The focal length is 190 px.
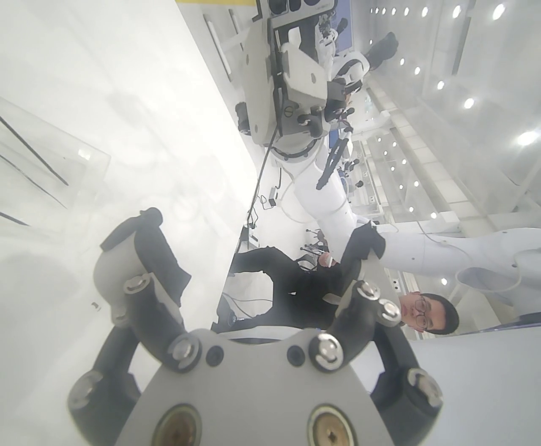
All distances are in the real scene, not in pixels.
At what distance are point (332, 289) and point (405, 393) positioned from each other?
1.155 meters

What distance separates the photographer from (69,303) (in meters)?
0.191

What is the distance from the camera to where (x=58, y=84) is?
20.4 cm

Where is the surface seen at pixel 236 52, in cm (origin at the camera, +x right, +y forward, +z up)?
(-25.4, 206.0, 184.6)

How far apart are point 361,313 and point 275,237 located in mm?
2573

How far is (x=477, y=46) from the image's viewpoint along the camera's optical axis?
3.792 m

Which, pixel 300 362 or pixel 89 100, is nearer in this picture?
pixel 300 362

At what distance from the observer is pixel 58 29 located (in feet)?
0.688

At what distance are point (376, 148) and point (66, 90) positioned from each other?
21.974ft

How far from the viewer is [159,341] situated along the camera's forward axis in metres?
0.066

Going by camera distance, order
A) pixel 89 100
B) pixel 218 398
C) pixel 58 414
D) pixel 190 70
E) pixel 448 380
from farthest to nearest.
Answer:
pixel 190 70 > pixel 448 380 > pixel 89 100 > pixel 58 414 > pixel 218 398

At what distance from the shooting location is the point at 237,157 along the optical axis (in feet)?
1.764

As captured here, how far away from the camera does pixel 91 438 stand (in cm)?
5.4

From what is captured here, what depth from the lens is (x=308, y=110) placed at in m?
0.131

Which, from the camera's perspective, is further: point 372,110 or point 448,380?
point 372,110

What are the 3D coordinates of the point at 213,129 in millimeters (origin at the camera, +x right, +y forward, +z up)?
(-112, 449, 219)

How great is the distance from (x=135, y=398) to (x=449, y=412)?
14.66 inches
